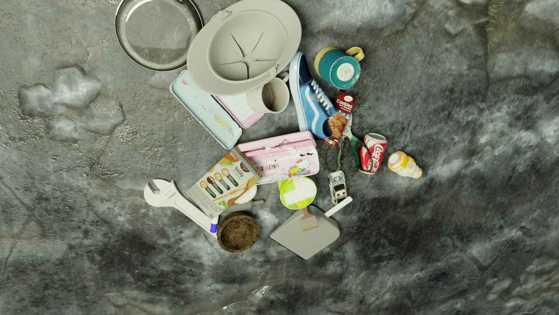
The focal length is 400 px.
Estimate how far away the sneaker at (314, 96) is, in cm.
98.1
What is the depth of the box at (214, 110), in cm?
96.1
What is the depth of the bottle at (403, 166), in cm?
117.5
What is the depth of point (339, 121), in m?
1.040
